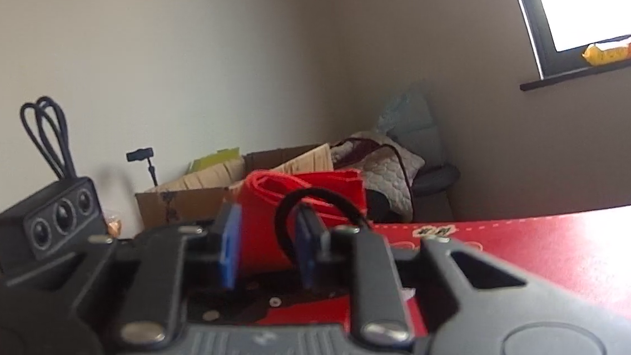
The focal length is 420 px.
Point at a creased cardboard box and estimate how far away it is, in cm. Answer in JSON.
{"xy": [196, 196], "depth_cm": 54.5}
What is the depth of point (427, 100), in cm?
159.2
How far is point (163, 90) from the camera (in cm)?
129.9
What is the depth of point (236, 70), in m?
1.505
